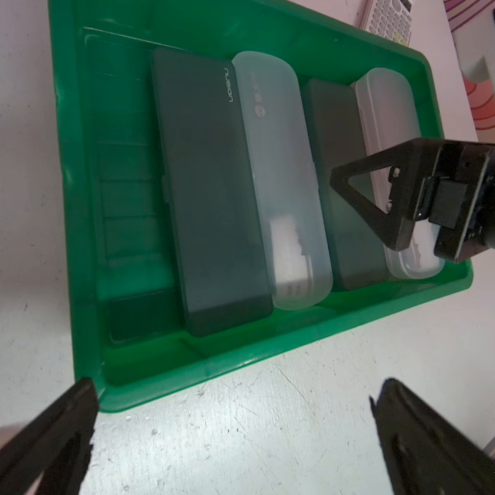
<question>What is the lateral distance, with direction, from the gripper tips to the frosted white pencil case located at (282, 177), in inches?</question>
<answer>1.6 in right</answer>
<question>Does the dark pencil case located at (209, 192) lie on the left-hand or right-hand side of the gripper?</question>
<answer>left</answer>
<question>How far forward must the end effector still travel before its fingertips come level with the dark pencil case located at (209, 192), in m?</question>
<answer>0.141 m</answer>
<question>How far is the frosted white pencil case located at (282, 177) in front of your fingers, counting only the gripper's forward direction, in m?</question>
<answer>0.184 m</answer>
